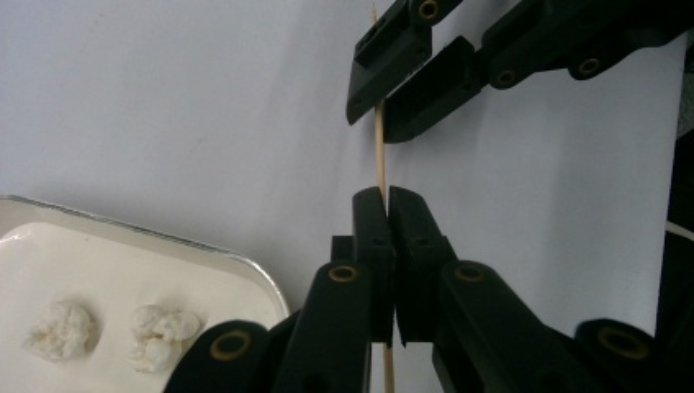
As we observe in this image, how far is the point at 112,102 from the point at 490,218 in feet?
0.581

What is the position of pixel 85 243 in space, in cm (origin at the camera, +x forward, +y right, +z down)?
(14.9, -11.0, 2.0)

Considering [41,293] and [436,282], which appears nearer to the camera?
[436,282]

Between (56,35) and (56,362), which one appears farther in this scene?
(56,35)

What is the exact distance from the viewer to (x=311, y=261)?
14.2 centimetres

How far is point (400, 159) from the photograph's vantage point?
148mm

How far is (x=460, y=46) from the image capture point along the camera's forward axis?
116 mm

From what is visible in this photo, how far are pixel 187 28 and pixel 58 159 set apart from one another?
0.281ft

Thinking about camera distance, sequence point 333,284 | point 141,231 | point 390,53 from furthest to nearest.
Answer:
point 141,231, point 390,53, point 333,284

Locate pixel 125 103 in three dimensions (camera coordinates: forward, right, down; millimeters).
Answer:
(165, -104, -43)

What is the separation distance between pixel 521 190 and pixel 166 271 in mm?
146

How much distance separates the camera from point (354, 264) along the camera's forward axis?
2.83 inches

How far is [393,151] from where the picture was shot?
0.487ft

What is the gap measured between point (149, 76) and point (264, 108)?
0.198ft

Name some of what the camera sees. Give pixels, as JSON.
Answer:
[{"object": "thin wooden skewer", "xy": [380, 156]}]

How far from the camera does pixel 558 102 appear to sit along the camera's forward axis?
5.76 inches

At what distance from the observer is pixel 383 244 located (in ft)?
0.251

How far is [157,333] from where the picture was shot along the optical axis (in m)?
0.129
